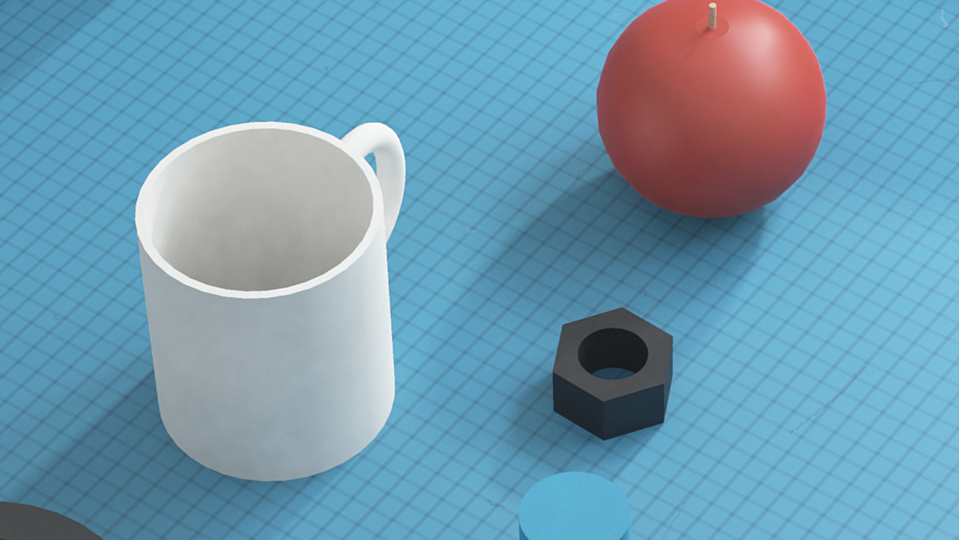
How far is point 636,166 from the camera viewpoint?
4.818ft

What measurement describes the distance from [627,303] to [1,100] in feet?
0.84

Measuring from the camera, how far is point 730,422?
1.43 metres

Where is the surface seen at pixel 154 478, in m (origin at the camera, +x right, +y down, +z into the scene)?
(-0.111, 0.071, 1.424)

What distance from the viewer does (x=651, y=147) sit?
145.8 centimetres

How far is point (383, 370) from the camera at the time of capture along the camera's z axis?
1422mm

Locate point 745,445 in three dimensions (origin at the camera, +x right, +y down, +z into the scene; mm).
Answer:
(91, 60, 1426)

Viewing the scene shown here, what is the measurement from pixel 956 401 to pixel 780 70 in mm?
131

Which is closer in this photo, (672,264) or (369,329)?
(369,329)

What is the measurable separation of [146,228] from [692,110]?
19.9 cm

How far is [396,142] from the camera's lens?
1441 millimetres

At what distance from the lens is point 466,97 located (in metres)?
1.55

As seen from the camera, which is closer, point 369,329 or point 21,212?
point 369,329

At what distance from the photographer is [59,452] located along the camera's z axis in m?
1.43

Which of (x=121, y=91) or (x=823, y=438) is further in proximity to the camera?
(x=121, y=91)

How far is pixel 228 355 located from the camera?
1378mm

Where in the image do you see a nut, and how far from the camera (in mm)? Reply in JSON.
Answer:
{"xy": [613, 349], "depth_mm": 1446}

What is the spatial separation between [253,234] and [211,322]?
84 millimetres
